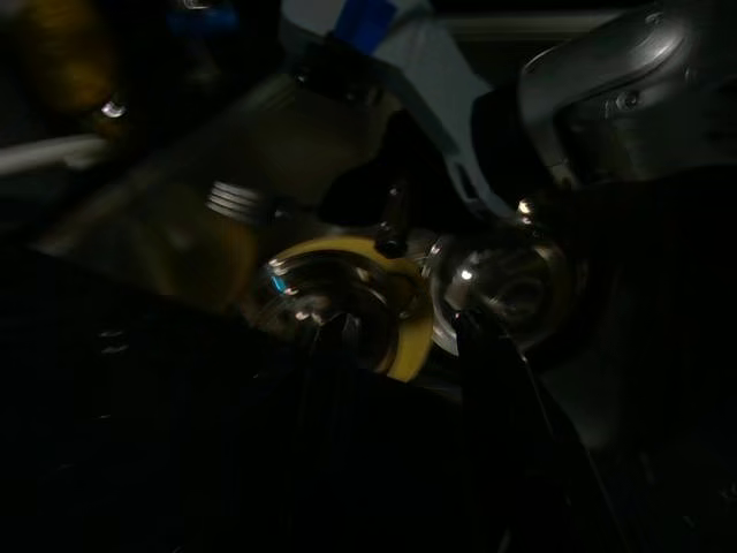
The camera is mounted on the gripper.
In the actual world, point x=602, y=134 is how far from point x=419, y=298, in mm? 300
For this image, determine the depth of point x=314, y=255. [mm] 466
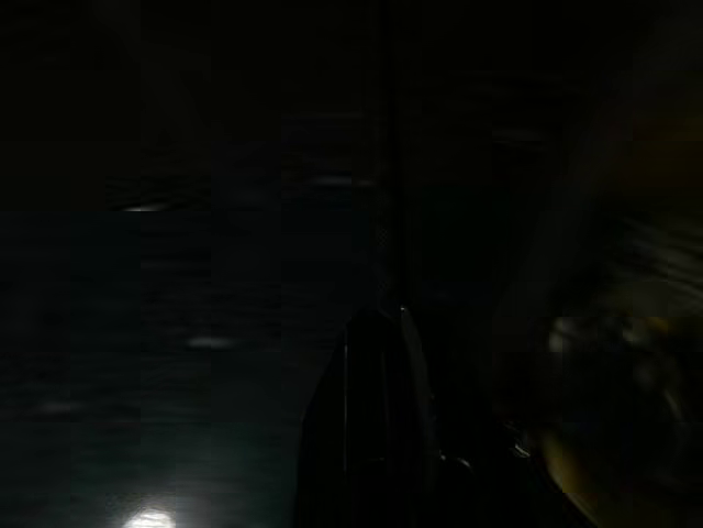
For this image, determine the depth of point x=423, y=418. [mm] 71
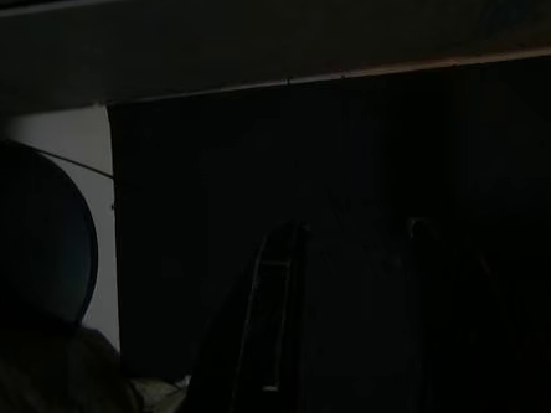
For this image, determine the depth of point x=11, y=368. [mm] 560
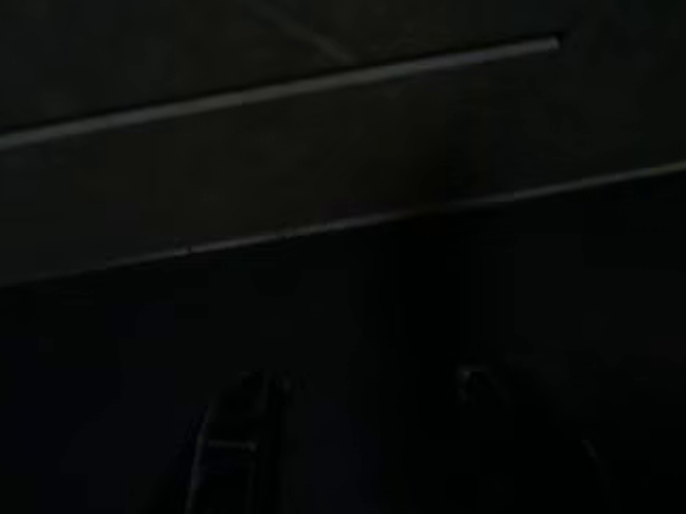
For this image, determine the depth of point x=64, y=183. [mm] 440
